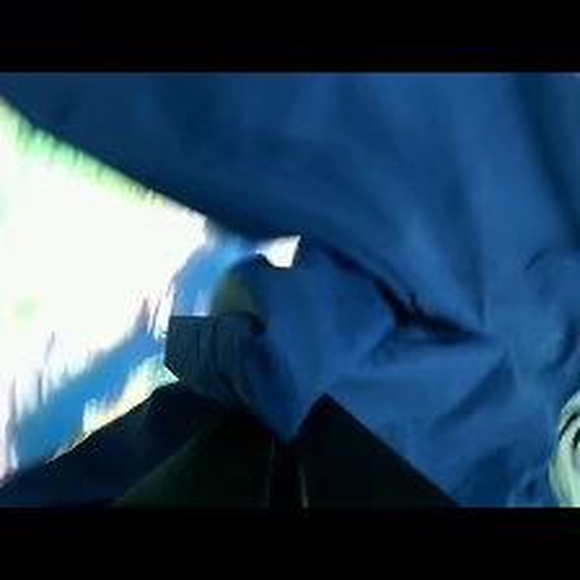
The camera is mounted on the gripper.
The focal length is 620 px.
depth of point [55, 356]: 25 centimetres
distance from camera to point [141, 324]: 27 centimetres
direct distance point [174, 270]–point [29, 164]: 8 centimetres
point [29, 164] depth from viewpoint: 23 centimetres
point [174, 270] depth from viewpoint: 28 centimetres
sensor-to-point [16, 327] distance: 24 centimetres
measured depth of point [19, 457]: 25 centimetres
